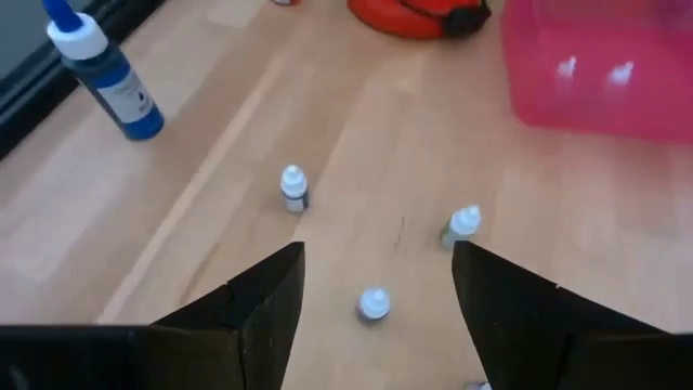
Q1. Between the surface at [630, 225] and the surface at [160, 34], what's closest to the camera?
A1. the surface at [630, 225]

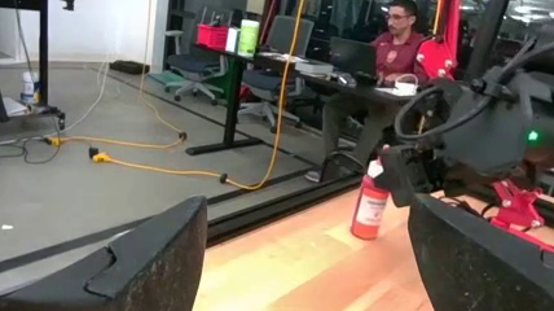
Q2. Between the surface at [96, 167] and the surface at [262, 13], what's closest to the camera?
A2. the surface at [96, 167]

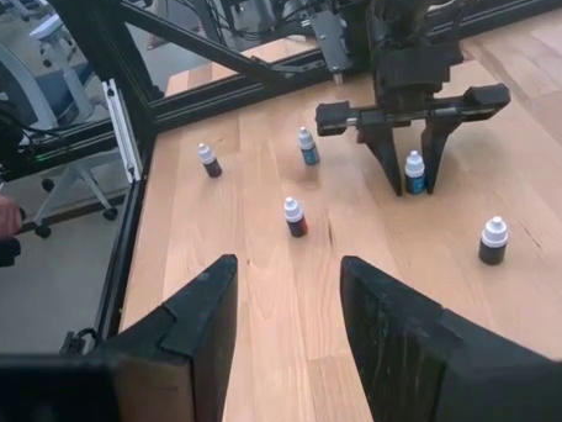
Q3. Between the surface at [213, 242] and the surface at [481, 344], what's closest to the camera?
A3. the surface at [481, 344]

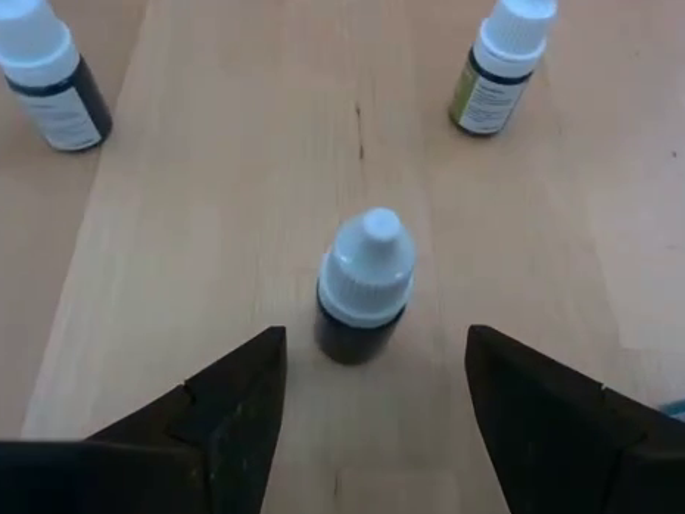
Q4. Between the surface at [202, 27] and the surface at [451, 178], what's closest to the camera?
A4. the surface at [451, 178]

